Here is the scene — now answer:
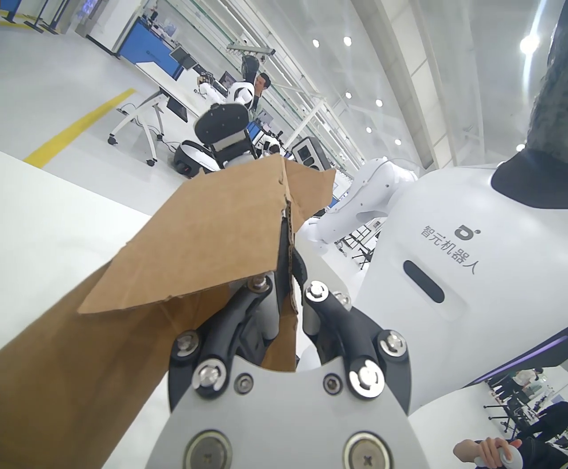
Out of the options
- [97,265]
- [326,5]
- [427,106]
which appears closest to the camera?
[97,265]

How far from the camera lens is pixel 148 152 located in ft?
7.585

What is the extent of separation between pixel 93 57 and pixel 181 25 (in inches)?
90.55

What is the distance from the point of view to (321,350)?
0.085 metres

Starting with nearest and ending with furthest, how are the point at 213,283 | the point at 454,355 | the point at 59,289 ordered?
the point at 213,283, the point at 454,355, the point at 59,289

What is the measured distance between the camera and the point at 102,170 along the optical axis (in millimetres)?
1613

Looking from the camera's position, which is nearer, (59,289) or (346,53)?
(59,289)

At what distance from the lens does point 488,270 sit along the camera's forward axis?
21.7cm

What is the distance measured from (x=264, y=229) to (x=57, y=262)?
470mm

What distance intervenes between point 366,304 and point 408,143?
6791mm

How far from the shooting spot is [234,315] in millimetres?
77

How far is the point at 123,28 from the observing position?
3632mm

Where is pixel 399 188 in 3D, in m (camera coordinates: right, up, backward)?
(0.209, 0.088, -0.402)

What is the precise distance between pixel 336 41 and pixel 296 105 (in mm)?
1731

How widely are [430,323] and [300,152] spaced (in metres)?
0.287

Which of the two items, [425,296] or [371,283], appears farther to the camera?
[371,283]

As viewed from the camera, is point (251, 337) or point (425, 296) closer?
point (251, 337)

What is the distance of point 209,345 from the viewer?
0.066 m

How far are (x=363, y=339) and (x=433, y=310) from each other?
0.853 ft

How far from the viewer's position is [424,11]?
3.239 m

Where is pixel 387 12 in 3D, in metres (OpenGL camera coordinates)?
(1.712, 3.925, -3.405)

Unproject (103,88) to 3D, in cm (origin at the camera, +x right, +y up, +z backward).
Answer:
(-252.4, 197.2, -265.8)

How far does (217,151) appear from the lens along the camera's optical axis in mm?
247
